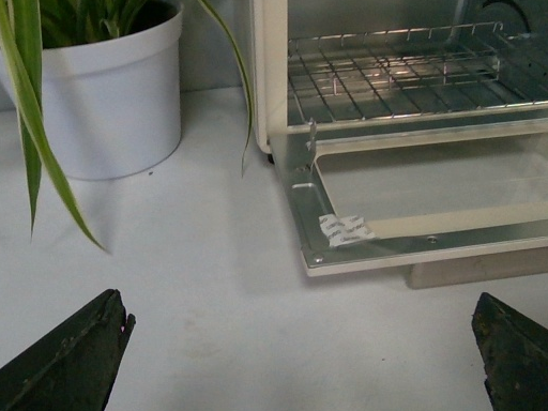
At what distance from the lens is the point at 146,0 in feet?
1.249

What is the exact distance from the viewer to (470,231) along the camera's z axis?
0.896 ft

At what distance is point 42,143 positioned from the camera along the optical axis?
26.2 cm

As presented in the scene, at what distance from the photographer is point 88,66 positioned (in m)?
0.314

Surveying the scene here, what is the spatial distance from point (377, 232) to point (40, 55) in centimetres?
24.2

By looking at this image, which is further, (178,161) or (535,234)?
(178,161)

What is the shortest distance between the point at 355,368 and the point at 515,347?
0.172 meters

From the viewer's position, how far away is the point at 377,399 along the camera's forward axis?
9.04 inches

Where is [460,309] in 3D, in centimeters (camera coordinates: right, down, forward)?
(12.0, 6.7, 27.7)

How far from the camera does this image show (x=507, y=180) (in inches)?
14.98

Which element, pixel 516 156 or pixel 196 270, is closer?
pixel 196 270

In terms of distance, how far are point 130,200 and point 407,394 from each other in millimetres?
269

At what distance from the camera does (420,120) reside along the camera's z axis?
376 mm

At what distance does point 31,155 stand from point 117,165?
0.402 ft

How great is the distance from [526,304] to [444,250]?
7.6cm

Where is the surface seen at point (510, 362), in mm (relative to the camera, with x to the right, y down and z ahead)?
(48, 32, 86)

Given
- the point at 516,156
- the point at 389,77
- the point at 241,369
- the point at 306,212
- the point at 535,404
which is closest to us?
the point at 535,404

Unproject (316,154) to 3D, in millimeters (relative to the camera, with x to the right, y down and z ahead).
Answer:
(31, -37, 322)

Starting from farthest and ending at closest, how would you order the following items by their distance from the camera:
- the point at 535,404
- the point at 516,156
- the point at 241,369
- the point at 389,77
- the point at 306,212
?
the point at 389,77 > the point at 516,156 > the point at 306,212 > the point at 241,369 > the point at 535,404

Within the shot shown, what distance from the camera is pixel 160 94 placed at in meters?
0.379

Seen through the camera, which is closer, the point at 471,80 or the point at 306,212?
the point at 306,212

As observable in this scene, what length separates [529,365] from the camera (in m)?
0.081

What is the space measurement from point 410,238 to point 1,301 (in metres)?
0.280
